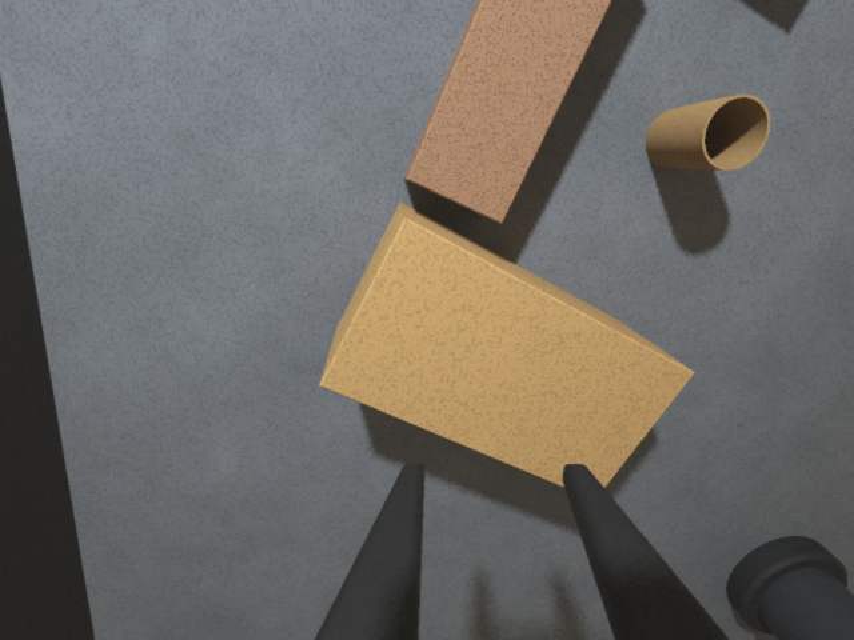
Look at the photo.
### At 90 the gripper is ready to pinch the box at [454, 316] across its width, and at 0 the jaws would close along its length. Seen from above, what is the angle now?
About 29°.

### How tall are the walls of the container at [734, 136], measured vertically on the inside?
About 4.5 cm.

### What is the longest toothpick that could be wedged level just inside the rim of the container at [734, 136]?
About 3.0 cm.

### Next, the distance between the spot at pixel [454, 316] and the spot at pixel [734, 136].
About 17.1 cm.

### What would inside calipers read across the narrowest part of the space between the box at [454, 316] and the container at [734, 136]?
About 8.6 cm.

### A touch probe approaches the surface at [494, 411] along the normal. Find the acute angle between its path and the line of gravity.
About 0°.

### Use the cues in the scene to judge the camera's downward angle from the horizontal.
About 70°.

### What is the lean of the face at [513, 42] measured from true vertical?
About 90°.

